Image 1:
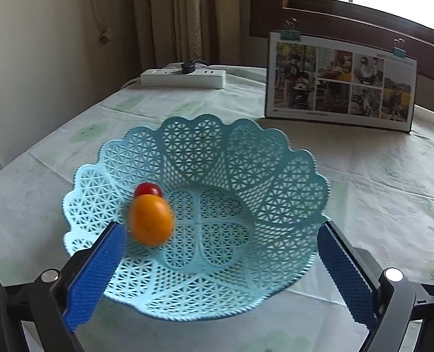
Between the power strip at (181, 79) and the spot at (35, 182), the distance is 35.1 cm.
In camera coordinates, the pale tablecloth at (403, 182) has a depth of 26.1 cm.
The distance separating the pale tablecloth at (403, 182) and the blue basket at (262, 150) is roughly 20.4 cm.
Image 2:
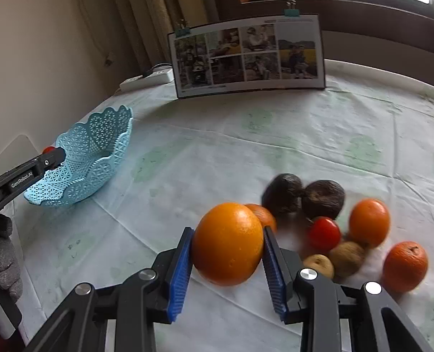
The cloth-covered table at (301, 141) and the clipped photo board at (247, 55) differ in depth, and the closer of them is the cloth-covered table.
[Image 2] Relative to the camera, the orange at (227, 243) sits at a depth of 9.7 cm.
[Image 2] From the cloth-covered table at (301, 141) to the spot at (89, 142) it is 35.9 cm.
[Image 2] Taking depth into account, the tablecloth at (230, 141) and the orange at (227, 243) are 20.2 cm apart.
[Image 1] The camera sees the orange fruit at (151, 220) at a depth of 18.5 cm.
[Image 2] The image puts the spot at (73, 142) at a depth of 35.1 cm.
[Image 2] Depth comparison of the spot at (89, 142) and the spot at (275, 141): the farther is the spot at (89, 142).
